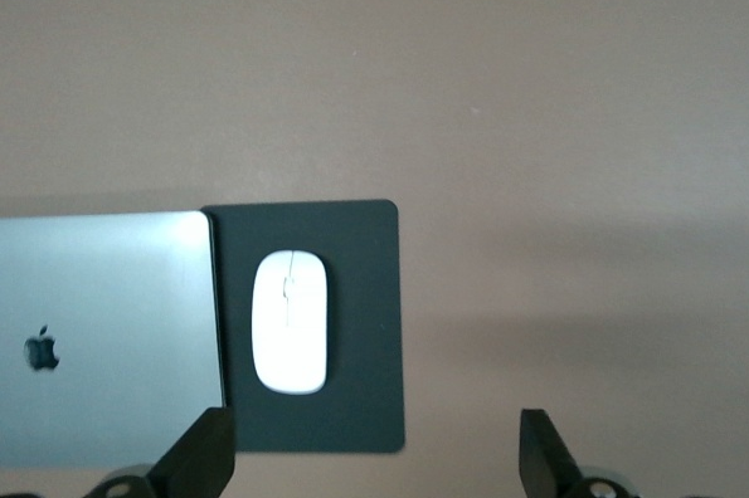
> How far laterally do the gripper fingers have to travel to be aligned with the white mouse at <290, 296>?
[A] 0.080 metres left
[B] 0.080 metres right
A
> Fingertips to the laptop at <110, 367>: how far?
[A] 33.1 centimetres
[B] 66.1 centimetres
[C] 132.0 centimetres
A
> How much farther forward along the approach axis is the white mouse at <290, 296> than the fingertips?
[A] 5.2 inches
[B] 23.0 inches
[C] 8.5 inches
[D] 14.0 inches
C
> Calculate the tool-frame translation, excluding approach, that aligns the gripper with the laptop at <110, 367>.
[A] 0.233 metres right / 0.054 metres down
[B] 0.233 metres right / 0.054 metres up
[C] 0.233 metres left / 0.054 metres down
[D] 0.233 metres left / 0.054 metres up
C
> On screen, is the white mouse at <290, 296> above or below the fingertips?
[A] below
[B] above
B
